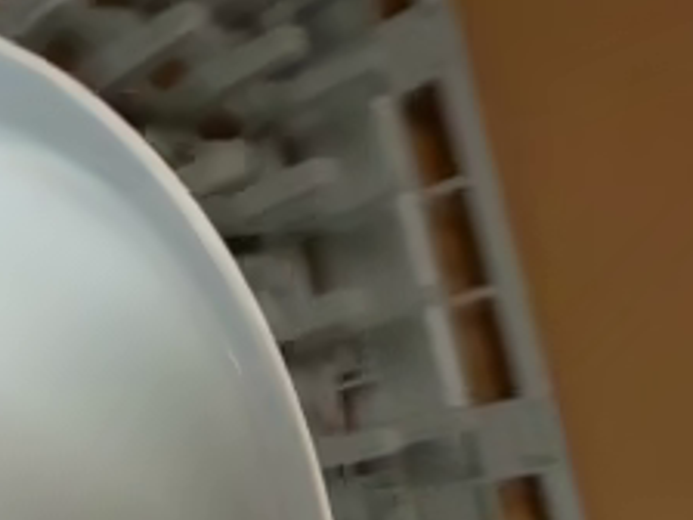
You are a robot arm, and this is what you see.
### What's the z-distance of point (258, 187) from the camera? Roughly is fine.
The depth is 48 cm.

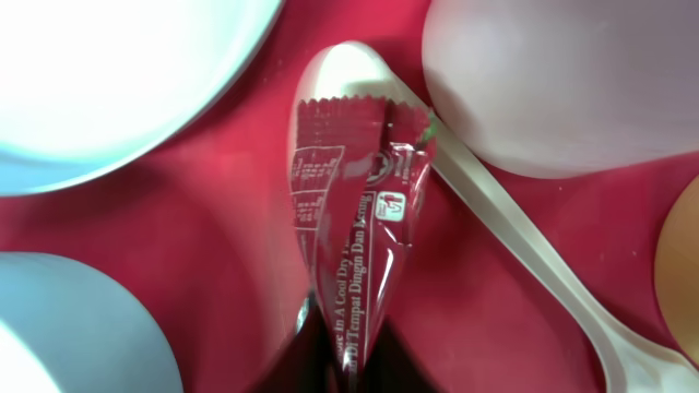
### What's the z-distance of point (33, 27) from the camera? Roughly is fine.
The depth is 11 cm.

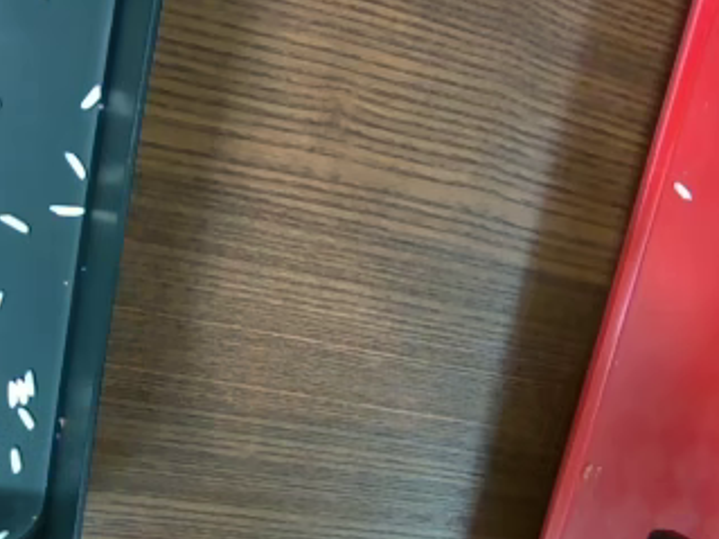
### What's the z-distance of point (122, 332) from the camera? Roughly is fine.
The depth is 17 cm.

